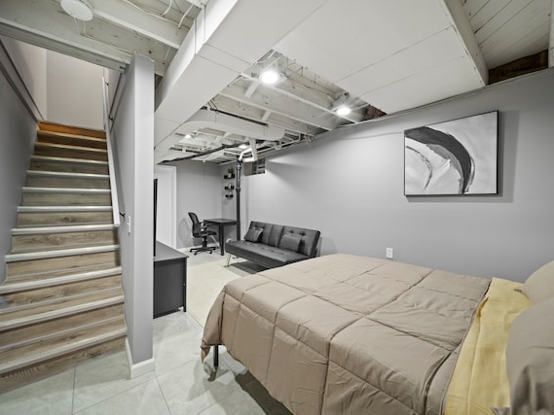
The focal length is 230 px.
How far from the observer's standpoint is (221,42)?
135 centimetres

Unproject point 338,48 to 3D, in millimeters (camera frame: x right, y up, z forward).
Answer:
(457, 1212, 1746)

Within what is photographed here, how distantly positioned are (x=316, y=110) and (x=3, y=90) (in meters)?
3.34

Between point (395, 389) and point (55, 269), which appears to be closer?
point (395, 389)

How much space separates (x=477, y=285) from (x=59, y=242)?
373cm

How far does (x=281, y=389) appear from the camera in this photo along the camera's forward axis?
1.20m

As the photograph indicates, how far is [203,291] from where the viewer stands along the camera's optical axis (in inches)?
131

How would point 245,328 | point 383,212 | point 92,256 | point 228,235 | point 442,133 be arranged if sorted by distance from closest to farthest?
point 245,328, point 92,256, point 442,133, point 383,212, point 228,235

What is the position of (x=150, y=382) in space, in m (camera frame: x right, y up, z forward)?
(-0.94, -1.30, 1.63)

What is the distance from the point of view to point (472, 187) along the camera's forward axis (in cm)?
246

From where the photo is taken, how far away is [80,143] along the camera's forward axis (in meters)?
3.42

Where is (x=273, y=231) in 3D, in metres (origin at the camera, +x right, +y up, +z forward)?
(-0.10, -0.49, 4.52)

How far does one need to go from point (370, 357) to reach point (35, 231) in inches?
118

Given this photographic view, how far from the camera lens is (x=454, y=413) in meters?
0.72

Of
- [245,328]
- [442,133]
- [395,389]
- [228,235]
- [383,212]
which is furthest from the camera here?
[228,235]

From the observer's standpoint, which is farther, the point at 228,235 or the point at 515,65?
the point at 228,235

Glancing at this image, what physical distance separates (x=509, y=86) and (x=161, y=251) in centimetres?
415

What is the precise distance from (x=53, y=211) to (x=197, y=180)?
4029 millimetres

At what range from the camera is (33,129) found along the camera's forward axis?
2.88 metres

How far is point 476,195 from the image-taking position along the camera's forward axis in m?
2.47

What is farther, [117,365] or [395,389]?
[117,365]

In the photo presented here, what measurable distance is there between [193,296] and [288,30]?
3152 millimetres

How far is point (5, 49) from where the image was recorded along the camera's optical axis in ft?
6.23
